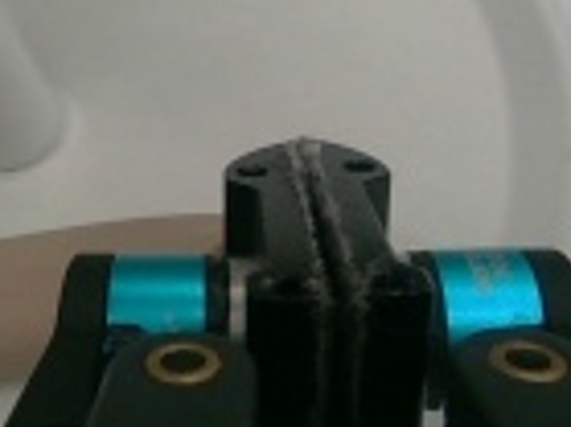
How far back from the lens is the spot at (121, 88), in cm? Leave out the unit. 17.1
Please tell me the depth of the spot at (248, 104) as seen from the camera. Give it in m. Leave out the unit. 0.165
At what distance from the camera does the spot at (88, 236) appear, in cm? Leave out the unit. 13.8
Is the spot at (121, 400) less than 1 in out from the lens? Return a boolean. false
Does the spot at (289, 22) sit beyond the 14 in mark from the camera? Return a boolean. false
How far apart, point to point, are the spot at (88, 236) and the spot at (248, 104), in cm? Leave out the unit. 4.3
